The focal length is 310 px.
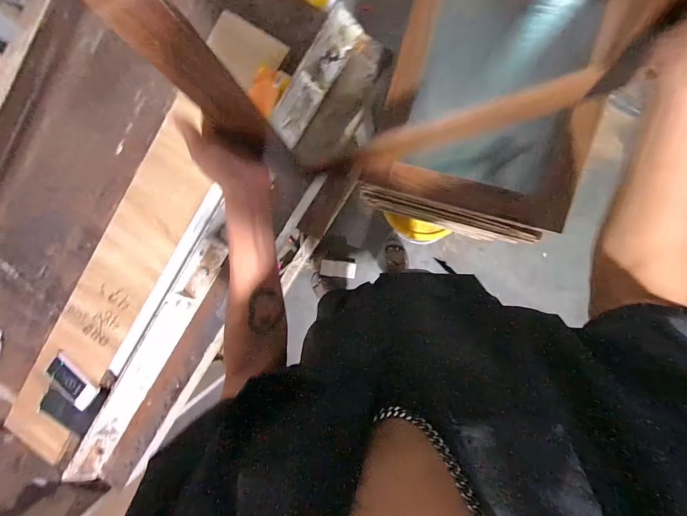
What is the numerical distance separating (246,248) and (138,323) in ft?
1.809

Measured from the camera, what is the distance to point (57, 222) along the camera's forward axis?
2.646 ft

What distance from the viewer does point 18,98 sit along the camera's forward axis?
0.738 metres

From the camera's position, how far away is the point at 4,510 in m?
1.544

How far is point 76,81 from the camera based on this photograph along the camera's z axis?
737 mm

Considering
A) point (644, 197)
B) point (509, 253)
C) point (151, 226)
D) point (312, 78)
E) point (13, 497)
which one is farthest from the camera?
point (13, 497)

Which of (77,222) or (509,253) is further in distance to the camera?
(509,253)

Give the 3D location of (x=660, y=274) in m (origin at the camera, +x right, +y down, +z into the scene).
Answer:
(0.316, 0.017, 0.310)

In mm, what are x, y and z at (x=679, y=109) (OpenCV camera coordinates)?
(298, -132, 277)

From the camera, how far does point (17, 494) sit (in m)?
1.584

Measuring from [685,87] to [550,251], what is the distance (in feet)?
3.892

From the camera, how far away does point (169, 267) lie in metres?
0.746

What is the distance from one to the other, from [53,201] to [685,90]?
117.1 cm

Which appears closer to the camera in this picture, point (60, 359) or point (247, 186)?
point (247, 186)

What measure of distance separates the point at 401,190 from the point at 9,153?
0.950 meters

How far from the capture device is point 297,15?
0.683m

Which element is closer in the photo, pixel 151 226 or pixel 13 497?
pixel 151 226

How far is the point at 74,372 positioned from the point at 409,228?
101.5 cm

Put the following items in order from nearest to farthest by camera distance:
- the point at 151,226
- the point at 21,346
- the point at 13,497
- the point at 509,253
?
1. the point at 151,226
2. the point at 21,346
3. the point at 509,253
4. the point at 13,497

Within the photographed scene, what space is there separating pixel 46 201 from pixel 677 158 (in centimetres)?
118.4

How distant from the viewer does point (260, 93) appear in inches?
25.89

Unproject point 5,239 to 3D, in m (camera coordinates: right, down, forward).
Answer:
(-0.869, -0.047, 0.801)

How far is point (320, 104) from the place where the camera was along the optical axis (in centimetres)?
69.7
